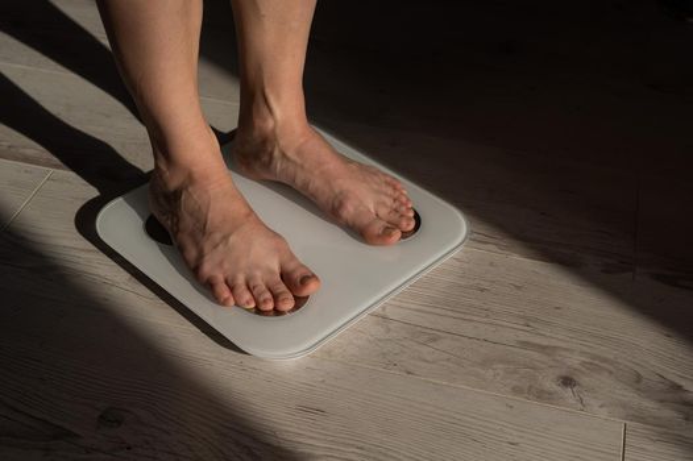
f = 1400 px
Along the camera's viewing axis, the white bathroom scale is 146 centimetres out.
